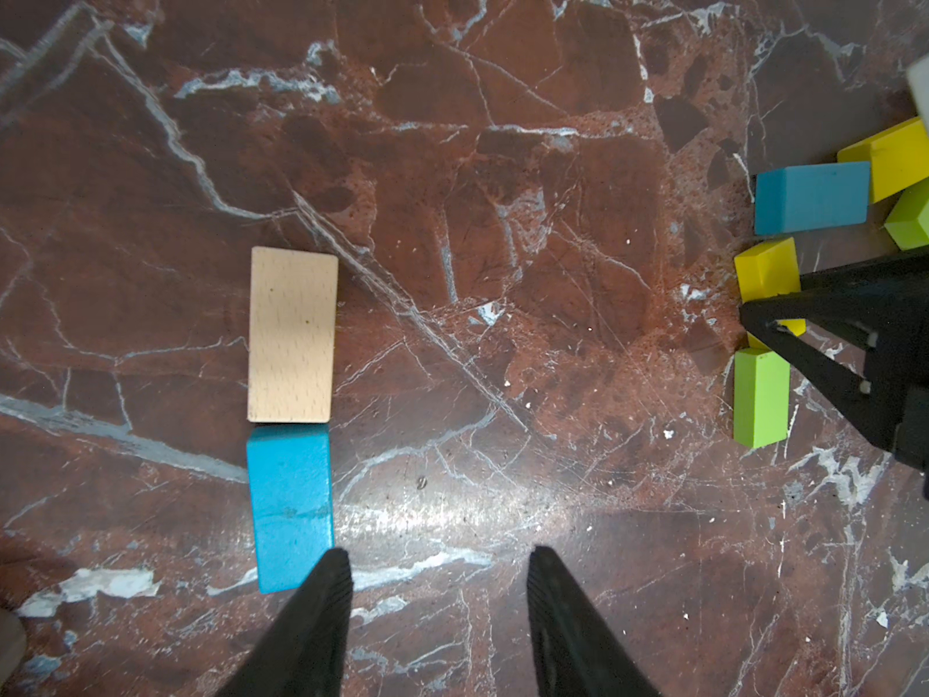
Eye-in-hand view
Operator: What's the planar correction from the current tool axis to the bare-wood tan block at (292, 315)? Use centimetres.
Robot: 5.3 centimetres left, then 3.4 centimetres up
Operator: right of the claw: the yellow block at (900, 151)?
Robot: yes
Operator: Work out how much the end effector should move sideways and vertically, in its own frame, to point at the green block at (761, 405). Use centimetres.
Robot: 17.4 centimetres right, then 3.4 centimetres down
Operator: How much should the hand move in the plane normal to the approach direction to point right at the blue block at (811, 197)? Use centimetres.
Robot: 18.8 centimetres right, then 6.2 centimetres up
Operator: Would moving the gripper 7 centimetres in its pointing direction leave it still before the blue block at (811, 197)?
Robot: yes
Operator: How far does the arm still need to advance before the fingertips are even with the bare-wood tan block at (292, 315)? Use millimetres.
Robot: 69 millimetres
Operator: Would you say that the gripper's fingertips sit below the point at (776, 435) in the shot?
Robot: yes
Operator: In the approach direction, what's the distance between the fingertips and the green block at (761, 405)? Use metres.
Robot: 0.113 metres
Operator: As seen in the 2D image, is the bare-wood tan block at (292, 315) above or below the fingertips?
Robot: above
